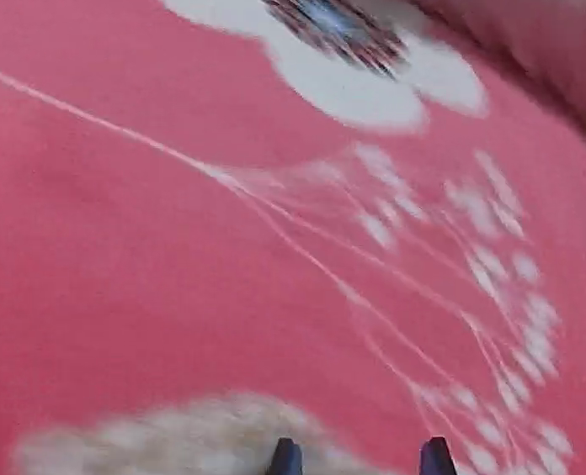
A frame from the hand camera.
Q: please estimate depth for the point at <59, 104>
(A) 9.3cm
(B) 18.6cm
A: (B) 18.6cm
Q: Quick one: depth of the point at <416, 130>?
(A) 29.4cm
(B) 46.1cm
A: (A) 29.4cm
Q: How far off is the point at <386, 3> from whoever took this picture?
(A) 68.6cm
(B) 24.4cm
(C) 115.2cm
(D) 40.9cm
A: (D) 40.9cm
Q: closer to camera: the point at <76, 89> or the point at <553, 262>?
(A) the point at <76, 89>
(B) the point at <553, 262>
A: (A) the point at <76, 89>
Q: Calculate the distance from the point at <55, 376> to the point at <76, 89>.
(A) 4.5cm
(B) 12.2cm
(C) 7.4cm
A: (B) 12.2cm
